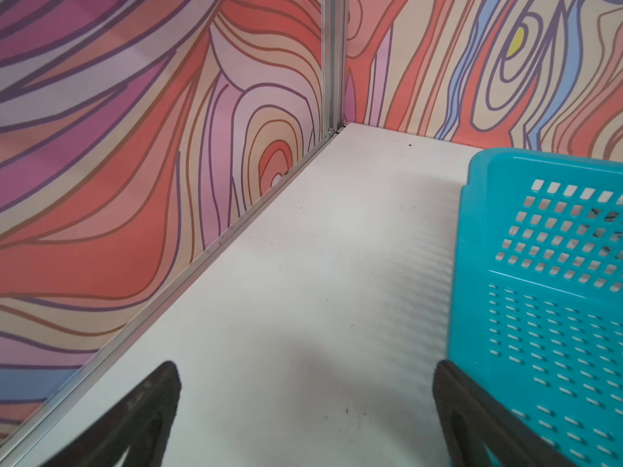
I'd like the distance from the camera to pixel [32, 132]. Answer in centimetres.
18.3 cm
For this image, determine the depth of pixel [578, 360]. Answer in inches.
8.2 in
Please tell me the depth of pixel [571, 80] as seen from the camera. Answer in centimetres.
36.1 cm
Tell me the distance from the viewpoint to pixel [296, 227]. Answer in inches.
12.7 in
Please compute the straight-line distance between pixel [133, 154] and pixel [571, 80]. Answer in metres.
0.553 m
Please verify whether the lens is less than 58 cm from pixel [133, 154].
yes
